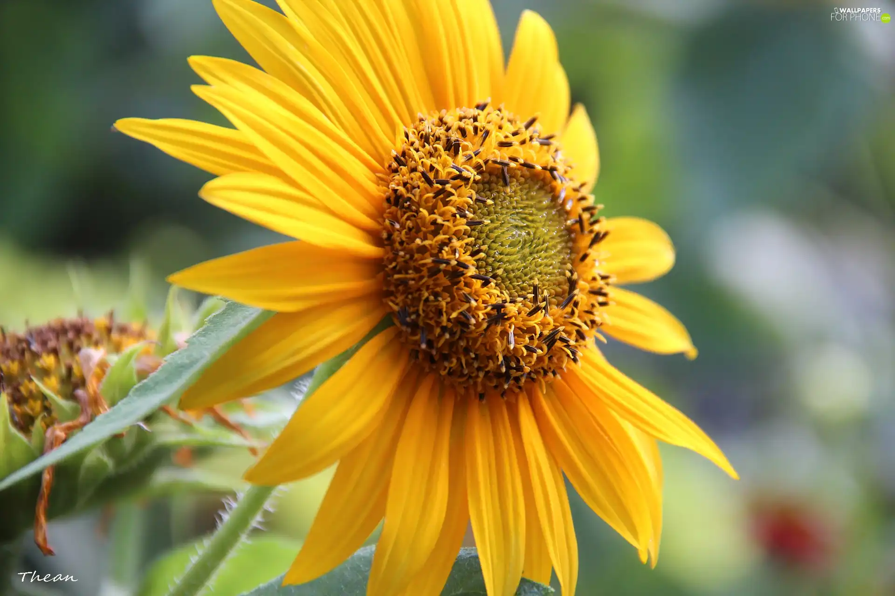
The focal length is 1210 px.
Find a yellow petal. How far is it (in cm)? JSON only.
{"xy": [285, 277], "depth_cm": 29.0}
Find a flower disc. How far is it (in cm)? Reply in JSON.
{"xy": [491, 251], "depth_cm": 33.5}
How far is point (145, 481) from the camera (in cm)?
33.4
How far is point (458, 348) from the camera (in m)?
0.325
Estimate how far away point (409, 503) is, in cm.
29.9
